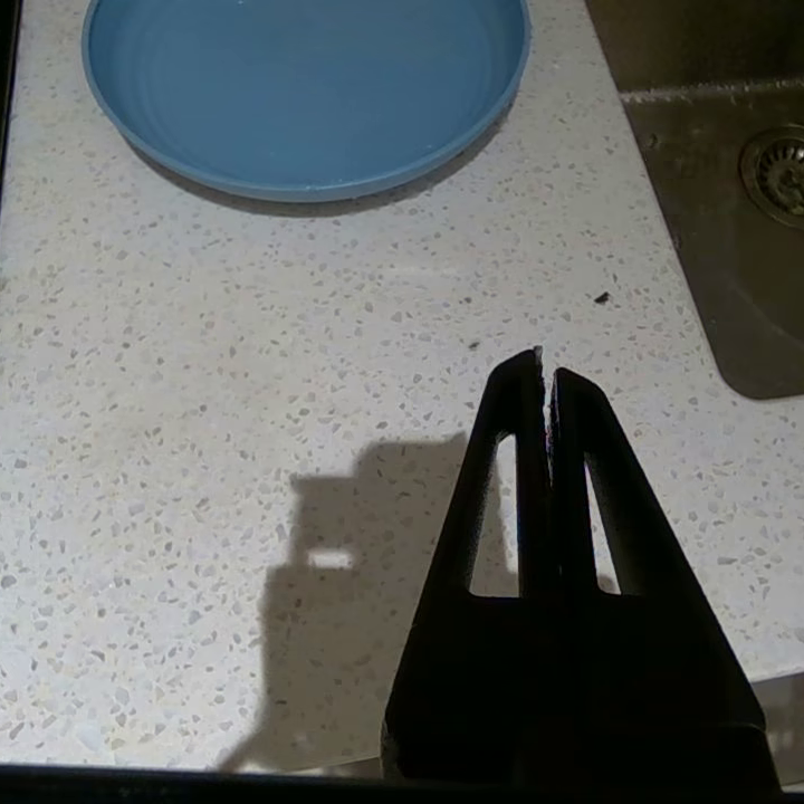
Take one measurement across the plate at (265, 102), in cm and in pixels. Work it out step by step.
Actual size ≈ 17.6 cm
Endpoints: (96, 102), (514, 102)
Size in pixels = 514 - 96 = 418 px
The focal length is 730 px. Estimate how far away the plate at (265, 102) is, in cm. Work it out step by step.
Distance = focal length × actual size / size in pixels = 730 × 17.6 / 418 = 30.7 cm
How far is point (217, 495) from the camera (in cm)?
26.5
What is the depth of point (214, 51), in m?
0.347
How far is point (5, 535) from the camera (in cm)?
25.7
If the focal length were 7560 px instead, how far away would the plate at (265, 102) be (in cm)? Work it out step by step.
Distance = focal length × actual size / size in pixels = 7560 × 17.6 / 418 = 318.3 cm
